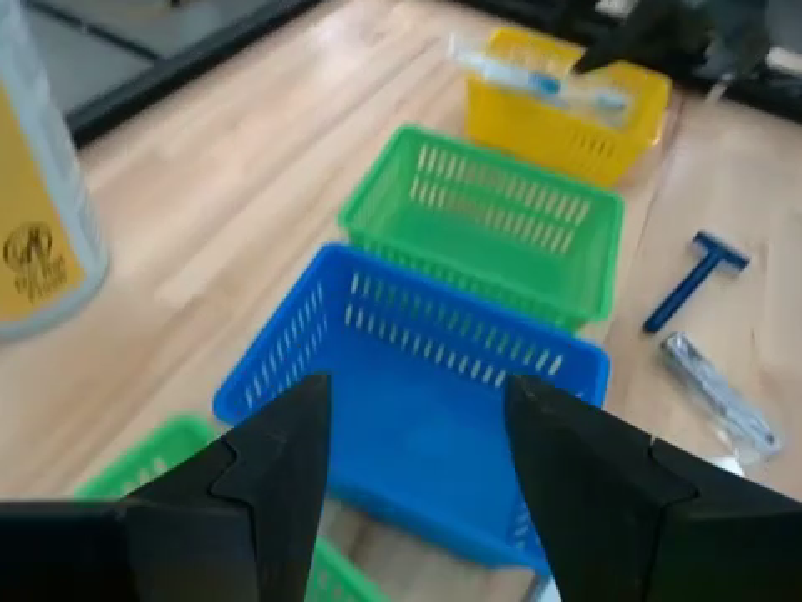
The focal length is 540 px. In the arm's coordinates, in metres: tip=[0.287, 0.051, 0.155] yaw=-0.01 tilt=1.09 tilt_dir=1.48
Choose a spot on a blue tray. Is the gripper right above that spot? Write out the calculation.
Blue tray: pixel (416, 368)
Where the gripper would land: (354, 569)
Offset right in the image ≈ 0.037 m
Offset up in the image ≈ 0.119 m
Image right, in the arm's axes = (cos(yaw), sin(yaw)) = (cos(-0.01), sin(-0.01)) = (1.000, -0.010)
Image up, in the arm's axes = (-sin(yaw), cos(yaw)) = (0.010, 1.000)
Move = offset right × image right + offset up × image up = 0.037 × (1.000, -0.010) + 0.119 × (0.010, 1.000) = (0.038, 0.119) m
New position = tip + move = (0.287, 0.051) + (0.038, 0.119) = (0.325, 0.170) m
Length of the move = √(0.038² + 0.119²) = 0.125 m
Lined up (within 0.02 m)? 0.125 ≥ 0.02, so no
